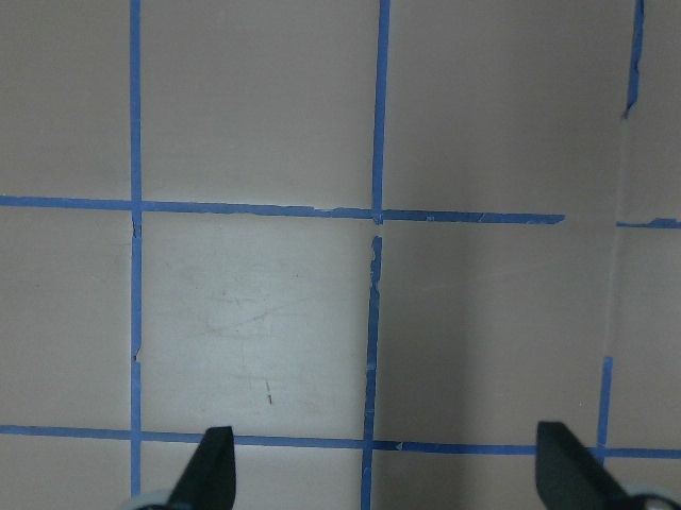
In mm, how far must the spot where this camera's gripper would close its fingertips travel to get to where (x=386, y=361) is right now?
350

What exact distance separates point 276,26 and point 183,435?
0.42 metres

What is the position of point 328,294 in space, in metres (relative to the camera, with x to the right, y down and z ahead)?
(-0.015, 0.038, 0.499)

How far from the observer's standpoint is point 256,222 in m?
0.49

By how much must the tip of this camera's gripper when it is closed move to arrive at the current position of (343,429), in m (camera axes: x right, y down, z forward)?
(-0.013, 0.122, 0.352)

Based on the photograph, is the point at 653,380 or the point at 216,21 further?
the point at 653,380

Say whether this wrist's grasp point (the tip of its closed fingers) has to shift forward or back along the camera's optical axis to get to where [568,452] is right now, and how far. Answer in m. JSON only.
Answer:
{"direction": "back", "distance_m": 0.036}

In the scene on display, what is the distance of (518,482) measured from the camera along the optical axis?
516 mm

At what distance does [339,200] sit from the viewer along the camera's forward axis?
0.49m

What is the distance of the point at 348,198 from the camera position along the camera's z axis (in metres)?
0.49

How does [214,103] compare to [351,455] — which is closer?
[214,103]

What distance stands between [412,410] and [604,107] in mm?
357

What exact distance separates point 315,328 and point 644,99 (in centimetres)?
39.5

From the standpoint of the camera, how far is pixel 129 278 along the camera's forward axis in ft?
1.64

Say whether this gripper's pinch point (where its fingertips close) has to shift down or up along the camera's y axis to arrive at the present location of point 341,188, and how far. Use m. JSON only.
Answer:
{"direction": "up", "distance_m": 0.125}

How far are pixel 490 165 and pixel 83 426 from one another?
0.49 meters

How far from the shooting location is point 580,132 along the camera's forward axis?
483mm

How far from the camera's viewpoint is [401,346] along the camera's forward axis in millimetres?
504

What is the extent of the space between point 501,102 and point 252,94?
0.24 meters

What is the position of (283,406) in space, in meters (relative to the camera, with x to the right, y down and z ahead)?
(-0.062, 0.155, 0.510)

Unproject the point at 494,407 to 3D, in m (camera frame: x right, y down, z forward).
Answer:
(0.155, 0.155, 0.509)

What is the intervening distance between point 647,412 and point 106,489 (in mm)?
570

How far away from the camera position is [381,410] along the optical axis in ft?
1.67

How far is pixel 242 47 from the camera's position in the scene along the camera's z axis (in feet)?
1.57
